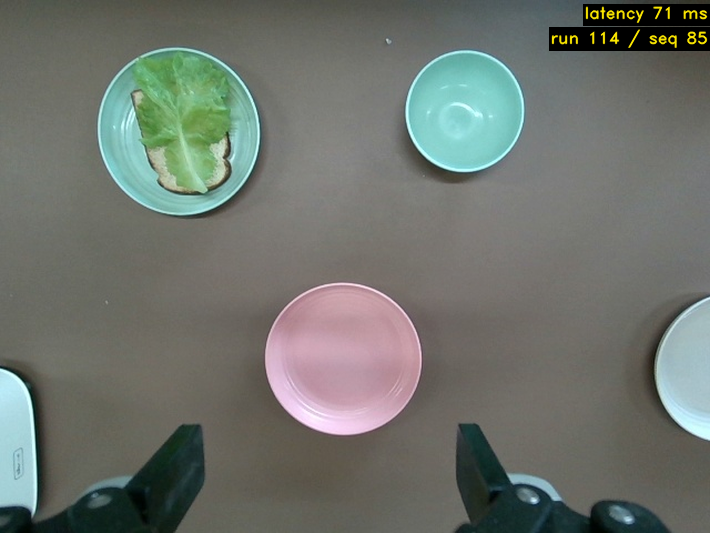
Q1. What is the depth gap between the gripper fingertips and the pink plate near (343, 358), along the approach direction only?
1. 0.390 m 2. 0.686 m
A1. 1. 0.390 m

